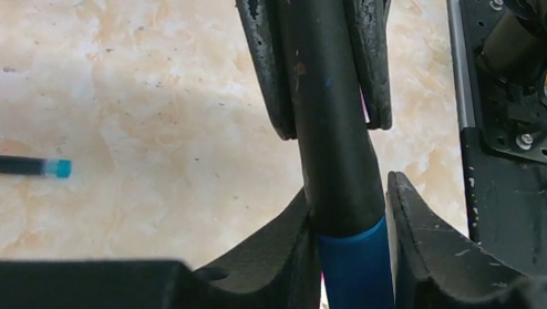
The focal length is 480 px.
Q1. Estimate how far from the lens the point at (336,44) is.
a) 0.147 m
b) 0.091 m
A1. b)

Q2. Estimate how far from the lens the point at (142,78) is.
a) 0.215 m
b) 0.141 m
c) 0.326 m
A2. c)

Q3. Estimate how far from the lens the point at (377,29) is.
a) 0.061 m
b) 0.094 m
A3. b)

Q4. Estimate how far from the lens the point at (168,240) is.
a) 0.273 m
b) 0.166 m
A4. a)

